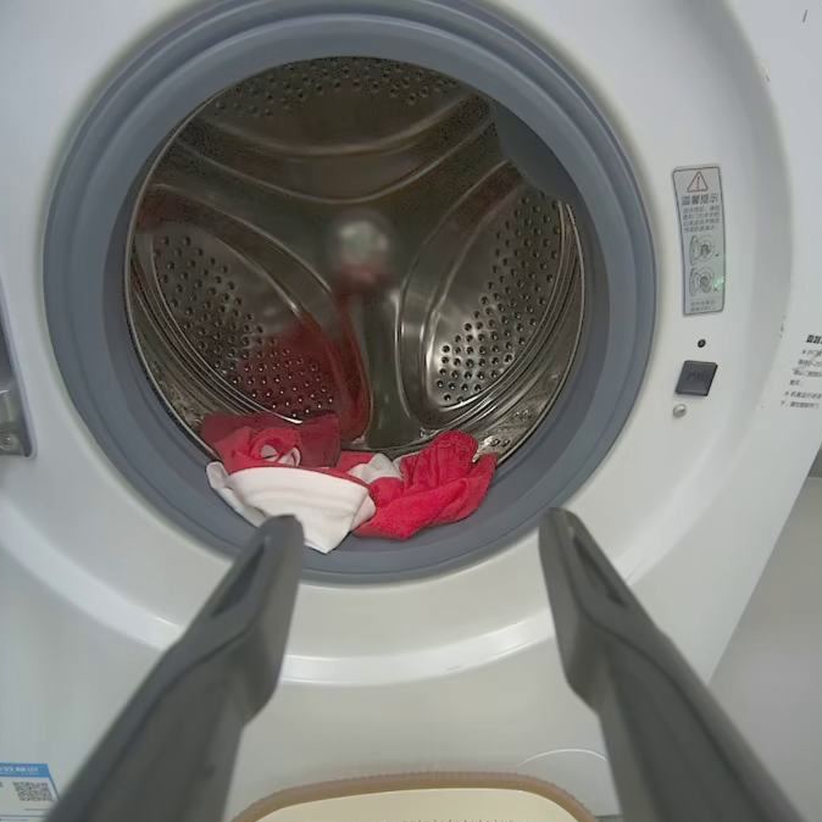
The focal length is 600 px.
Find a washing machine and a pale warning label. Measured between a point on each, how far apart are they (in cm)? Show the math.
Washing machine: pixel (610, 235), depth ~ 30.5 cm
Pale warning label: pixel (696, 181), depth ~ 29.8 cm
Difference across the image ~ 5.0 cm
Depth difference = 30.5 - 29.8 = 0.7 cm
Distance = sqrt(difference across the image**2 + depth difference**2) = sqrt(5.0**2 + 0.7**2) = 5.0 cm
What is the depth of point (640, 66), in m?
0.27
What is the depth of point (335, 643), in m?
0.41
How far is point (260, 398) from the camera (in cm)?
70.6
